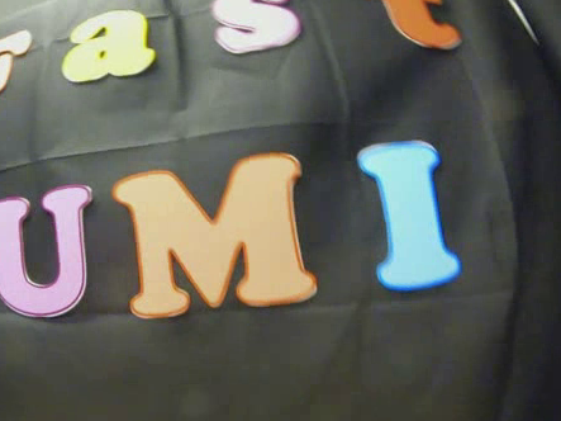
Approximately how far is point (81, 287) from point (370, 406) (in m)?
0.631

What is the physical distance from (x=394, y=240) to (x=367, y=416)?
1.234ft

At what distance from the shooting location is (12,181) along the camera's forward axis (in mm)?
826

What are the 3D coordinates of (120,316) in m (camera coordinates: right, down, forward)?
(-0.302, 0.226, 0.734)

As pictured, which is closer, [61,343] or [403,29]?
[61,343]

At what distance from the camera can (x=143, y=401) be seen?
0.690m

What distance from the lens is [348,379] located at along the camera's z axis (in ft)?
2.348

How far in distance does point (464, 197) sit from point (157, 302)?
26.03 inches

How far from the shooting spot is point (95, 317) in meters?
0.732

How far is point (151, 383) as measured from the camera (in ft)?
2.296

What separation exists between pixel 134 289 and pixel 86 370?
0.214 metres

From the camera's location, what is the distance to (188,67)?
35.59 inches

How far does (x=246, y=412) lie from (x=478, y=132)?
0.821 meters

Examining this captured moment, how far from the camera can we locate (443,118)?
867mm

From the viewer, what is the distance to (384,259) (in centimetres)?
78.2

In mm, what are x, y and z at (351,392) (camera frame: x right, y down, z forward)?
(151, 366, 708)

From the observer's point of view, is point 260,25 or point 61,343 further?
point 260,25

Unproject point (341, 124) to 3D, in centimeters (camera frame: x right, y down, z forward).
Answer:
(13.3, -20.2, 85.5)

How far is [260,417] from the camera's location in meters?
0.694

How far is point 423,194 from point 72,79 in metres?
0.839

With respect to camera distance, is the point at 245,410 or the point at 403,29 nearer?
the point at 245,410
